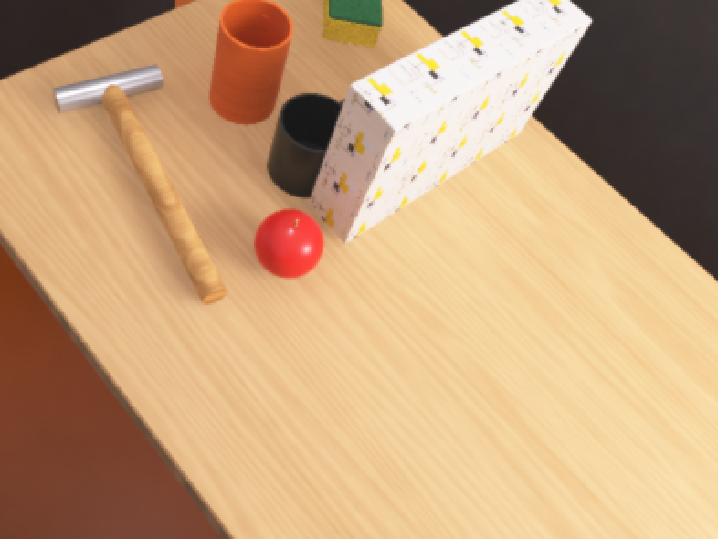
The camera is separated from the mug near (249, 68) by 77.4 cm.
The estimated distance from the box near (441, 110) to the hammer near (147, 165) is 29.0 cm.
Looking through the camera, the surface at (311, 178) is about 79.0 cm away.
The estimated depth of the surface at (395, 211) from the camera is 83.7 cm.
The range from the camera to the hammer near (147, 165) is 76.2 cm.
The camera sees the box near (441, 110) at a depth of 69.1 cm.
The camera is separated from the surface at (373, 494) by 68.7 cm.
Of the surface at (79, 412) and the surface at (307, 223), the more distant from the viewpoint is the surface at (79, 412).
